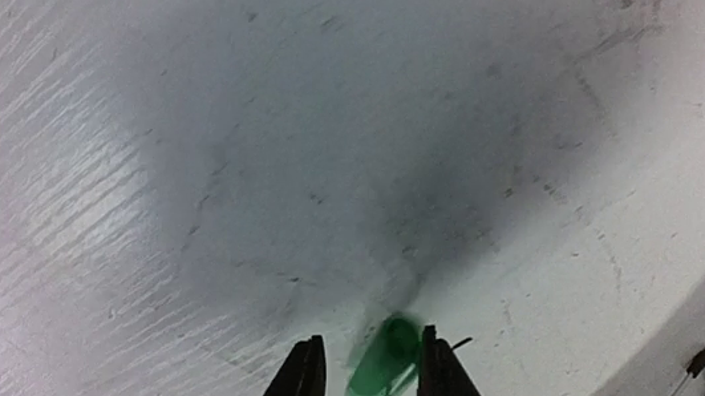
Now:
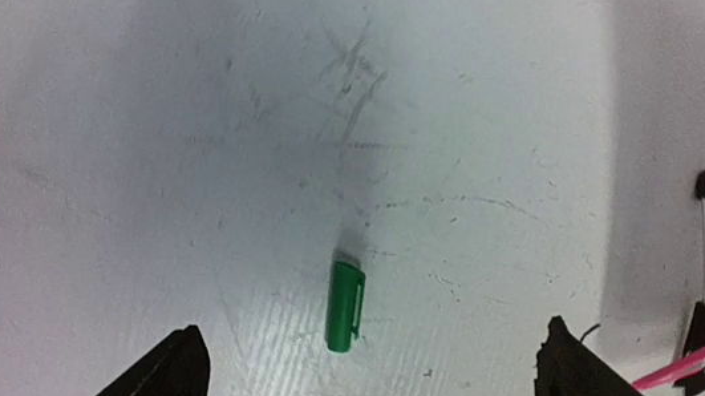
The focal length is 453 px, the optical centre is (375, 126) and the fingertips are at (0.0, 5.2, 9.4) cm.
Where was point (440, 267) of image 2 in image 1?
[519, 299]
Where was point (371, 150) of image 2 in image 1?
[586, 103]
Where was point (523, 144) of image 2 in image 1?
[674, 223]
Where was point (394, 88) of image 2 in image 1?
[658, 54]
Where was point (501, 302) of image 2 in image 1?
[522, 368]
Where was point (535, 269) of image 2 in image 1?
[572, 352]
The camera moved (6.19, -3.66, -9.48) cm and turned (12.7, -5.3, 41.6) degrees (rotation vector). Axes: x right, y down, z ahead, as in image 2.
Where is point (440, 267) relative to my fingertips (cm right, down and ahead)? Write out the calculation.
In image 1: (519, 299)
Lens distortion: significant, but it mostly cancels in the depth
With the camera's turn undone = (519, 299) rotated by (-12.7, 5.3, -41.6) degrees = (706, 246)
Disparity in x = 706 - 440 = 266 px
Pixels from centre = 706 - 375 = 331 px
Depth = (focal length × move right - pixels from centre × move ahead) / disparity = (453 × 6.19 - 331 × (-9.48)) / 266 = (2804.07 - (-3137.88)) / 266 = 5941.95 / 266 = 22.3 cm
Right of the camera ≈ 3.3 cm
Down from the camera ≈ 7.3 cm
Offset = (right, down, depth) - fingertips = (3.3, 7.3, 22.3) - (0.0, 5.2, 9.4) = (3.3, 2.1, 12.9) cm
Between the fingers? no
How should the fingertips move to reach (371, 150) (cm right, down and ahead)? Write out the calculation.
In image 1: (586, 103)
Lens distortion: significant, but it mostly cancels in the depth
With the camera's turn undone = (586, 103) rotated by (-12.7, 5.3, -41.6) degrees = (594, 43)
Disparity in x = 594 - 371 = 223 px
Pixels from centre = 594 - 375 = 219 px
Depth = (focal length × move right - pixels from centre × move ahead) / disparity = (453 × 6.19 - 219 × (-9.48)) / 223 = (2804.07 - (-2076.12)) / 223 = 4880.19 / 223 = 21.9 cm
Right of the camera = (x - centre x) × depth / focal length = (371 - 375) × 21.9 / 453 = -0.2 cm
Down from the camera = (y - centre y) × depth / focal length = (150 - 126) × 21.9 / 453 = 1.2 cm
Offset = (right, down, depth) - fingertips = (-0.2, 1.2, 21.9) - (0.0, 5.2, 9.4) = (-0.2, -4.0, 12.5) cm
Between the fingers? no
